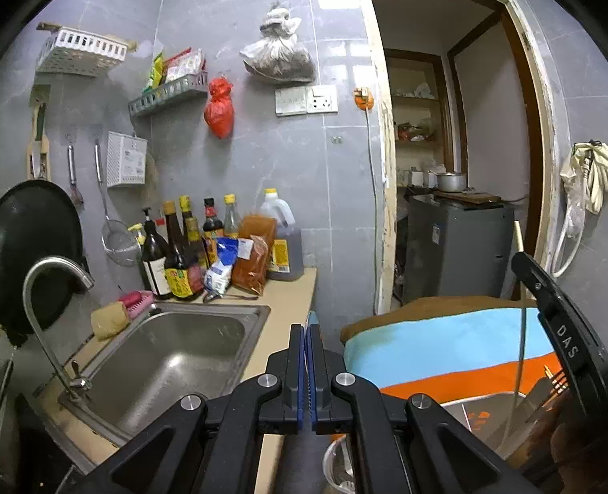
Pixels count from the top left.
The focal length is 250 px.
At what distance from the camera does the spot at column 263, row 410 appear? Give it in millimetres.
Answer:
about 62 millimetres
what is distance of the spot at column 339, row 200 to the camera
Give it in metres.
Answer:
about 0.697 metres
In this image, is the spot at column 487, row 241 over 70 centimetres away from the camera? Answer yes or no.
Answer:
yes
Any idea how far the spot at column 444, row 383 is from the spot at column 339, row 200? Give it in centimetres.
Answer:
about 54.4 centimetres
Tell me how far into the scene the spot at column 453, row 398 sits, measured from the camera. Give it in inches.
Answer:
about 9.9 inches
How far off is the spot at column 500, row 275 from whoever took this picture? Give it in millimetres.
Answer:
about 1076 millimetres
